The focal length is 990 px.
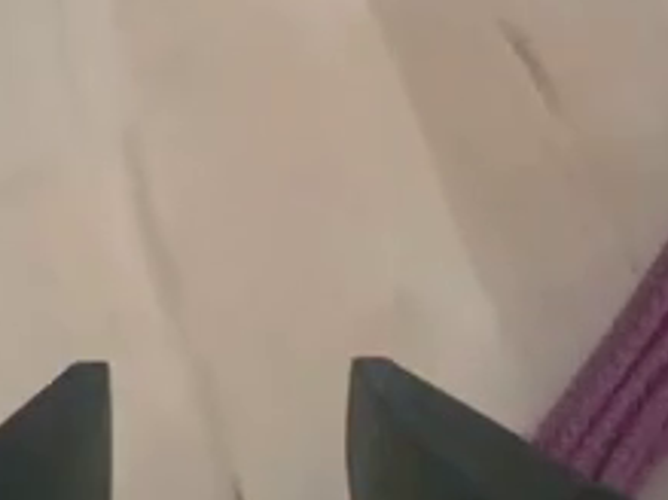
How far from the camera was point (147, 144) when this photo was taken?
185mm

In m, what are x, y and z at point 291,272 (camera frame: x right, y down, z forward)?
(-0.008, 0.004, 0.170)

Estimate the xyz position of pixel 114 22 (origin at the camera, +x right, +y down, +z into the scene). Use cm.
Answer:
(-4.5, -4.6, 19.6)

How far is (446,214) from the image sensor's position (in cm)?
16.8

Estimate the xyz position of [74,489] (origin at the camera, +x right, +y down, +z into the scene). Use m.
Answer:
(-0.020, 0.018, 0.073)

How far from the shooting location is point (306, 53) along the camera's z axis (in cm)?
18.4

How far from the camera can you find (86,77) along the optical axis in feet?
0.634

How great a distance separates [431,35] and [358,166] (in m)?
0.027

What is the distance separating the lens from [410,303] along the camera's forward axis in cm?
16.4

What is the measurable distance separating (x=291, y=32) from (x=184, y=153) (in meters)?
0.031

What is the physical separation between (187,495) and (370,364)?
6.6cm

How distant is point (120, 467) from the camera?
164 millimetres

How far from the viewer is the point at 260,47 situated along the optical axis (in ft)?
0.613

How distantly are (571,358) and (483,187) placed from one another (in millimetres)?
31

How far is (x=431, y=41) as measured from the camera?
0.590 ft

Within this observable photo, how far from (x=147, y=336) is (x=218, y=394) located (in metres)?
0.017

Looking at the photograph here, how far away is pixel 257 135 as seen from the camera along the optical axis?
0.180 meters
